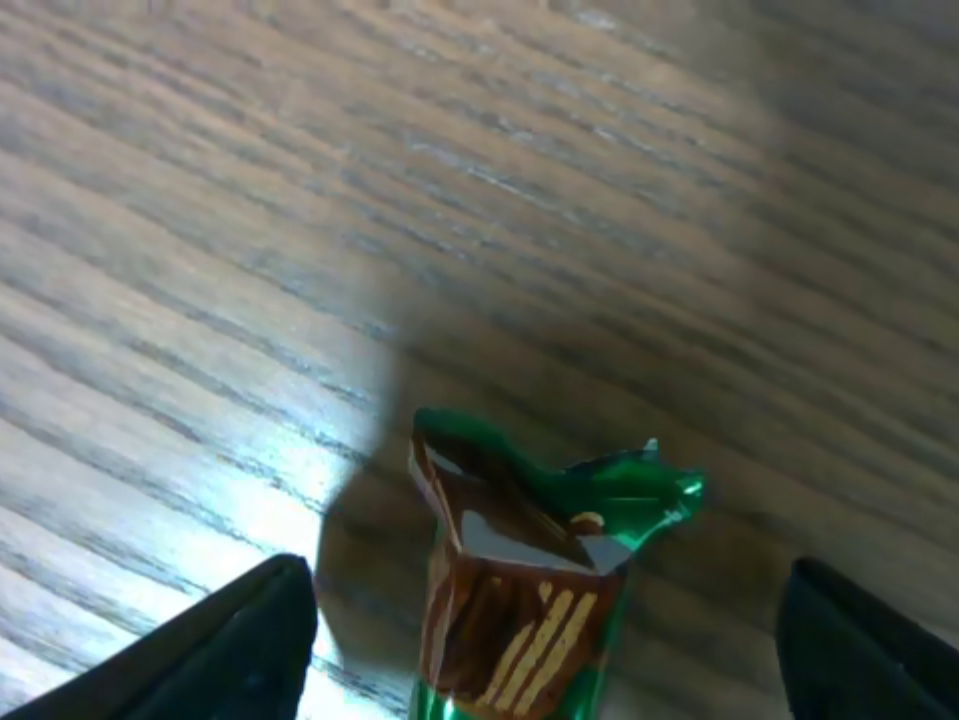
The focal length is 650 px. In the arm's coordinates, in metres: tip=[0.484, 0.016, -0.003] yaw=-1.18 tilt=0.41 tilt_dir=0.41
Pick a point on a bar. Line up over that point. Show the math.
Bar: pixel (516, 591)
Spot straight below the gripper: (533, 591)
Error right in the picture: about -0.002 m
Error up in the picture: about 0.006 m
Picture right, in the arm's axes = (cos(yaw), sin(yaw)) = (cos(-1.18), sin(-1.18)) = (0.381, -0.925)
Picture up, in the arm's axes = (-sin(yaw), cos(yaw)) = (0.925, 0.381)
Move = error right * picture right + error up * picture up = -0.002 * (0.381, -0.925) + 0.006 * (0.925, 0.381) = (0.005, 0.004) m
Goal = tip + move = (0.484, 0.016) + (0.005, 0.004) = (0.489, 0.020) m
Distance to move = sqrt(0.005^2 + 0.004^2) = 0.006 m
Already lined up (within 0.02 m)? 0.006 < 0.02, so yes
